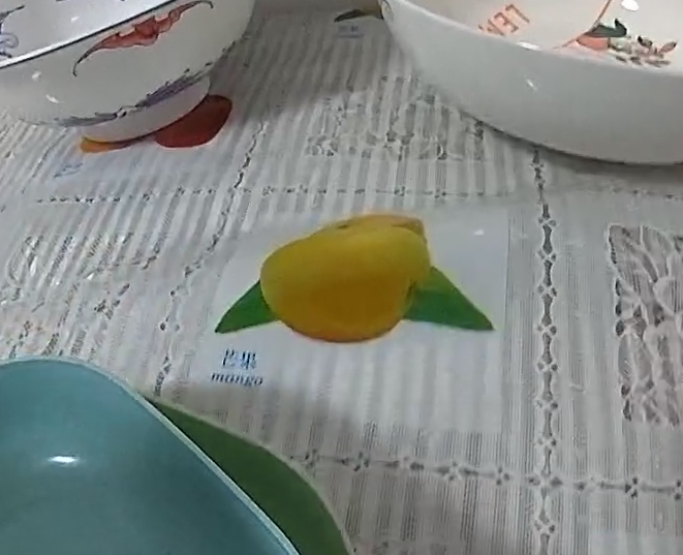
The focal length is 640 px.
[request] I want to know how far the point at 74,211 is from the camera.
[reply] 27.4 centimetres
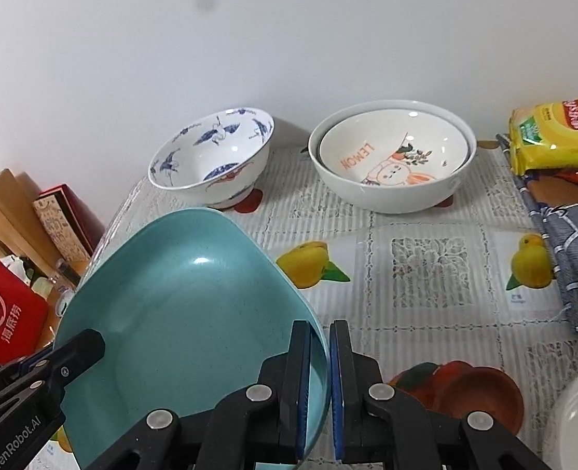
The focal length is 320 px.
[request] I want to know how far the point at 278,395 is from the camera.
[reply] 7.6 centimetres
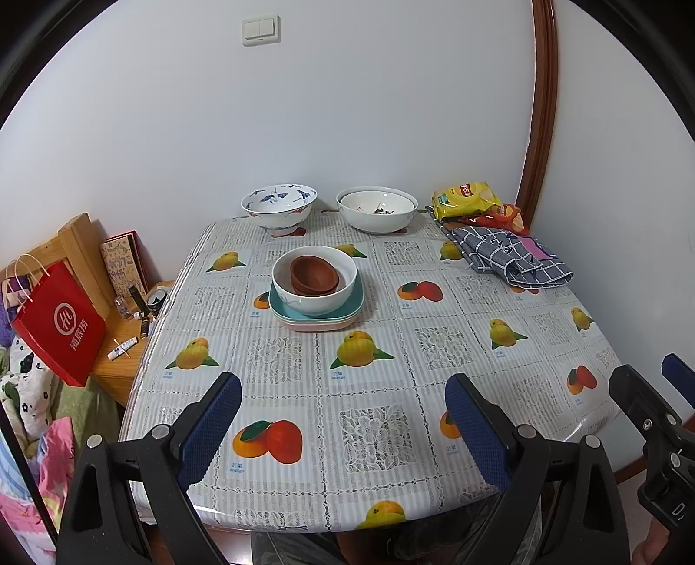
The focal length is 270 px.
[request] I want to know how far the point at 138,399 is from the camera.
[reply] 28.4 centimetres
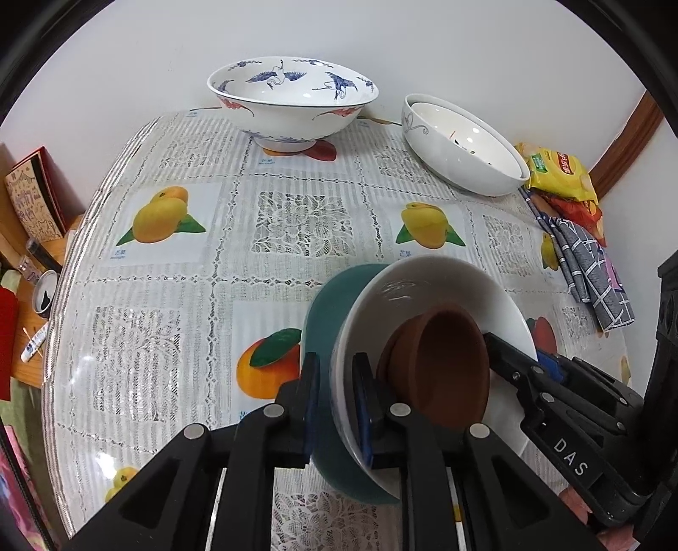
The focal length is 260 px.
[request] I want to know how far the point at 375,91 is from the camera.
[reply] 21.0 centimetres
